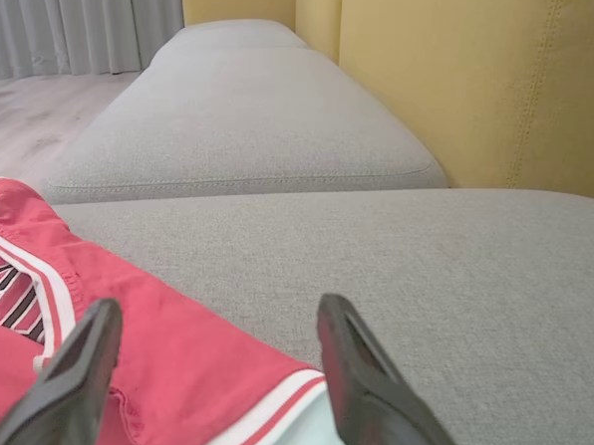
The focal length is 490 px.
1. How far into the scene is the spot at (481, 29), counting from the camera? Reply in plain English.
Measured from the camera, the spot at (481, 29) is 26.4 in away.
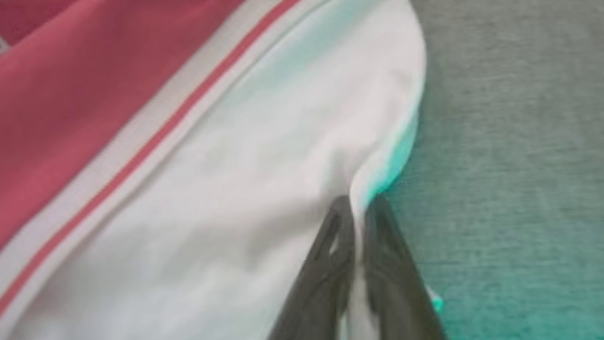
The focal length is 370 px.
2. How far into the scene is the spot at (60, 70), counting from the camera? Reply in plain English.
Measured from the camera, the spot at (60, 70) is 4.4 in away.
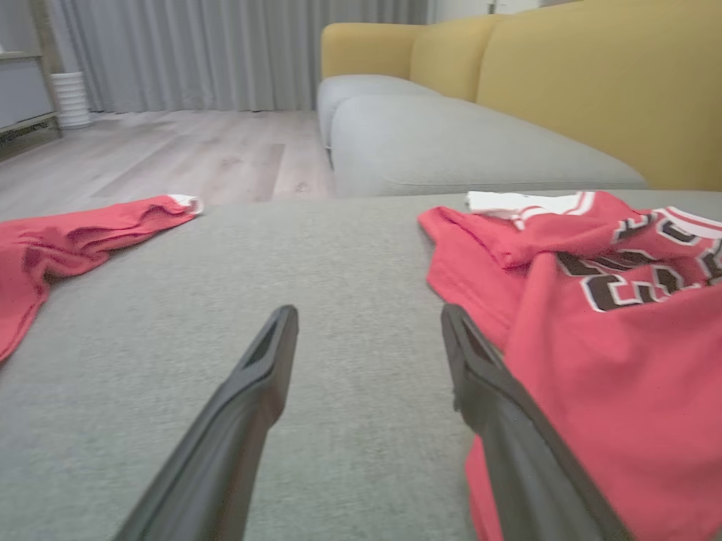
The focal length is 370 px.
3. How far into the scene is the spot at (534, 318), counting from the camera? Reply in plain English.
Measured from the camera, the spot at (534, 318) is 7.6 in away.
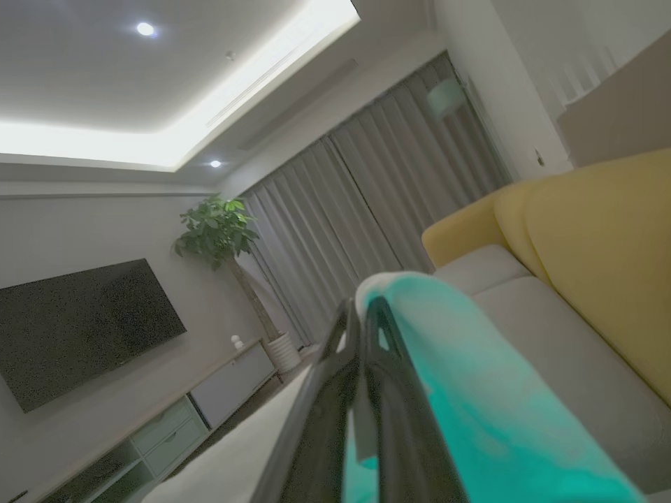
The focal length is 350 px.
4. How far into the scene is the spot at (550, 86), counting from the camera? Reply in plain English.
Measured from the camera, the spot at (550, 86) is 57.4 in away.
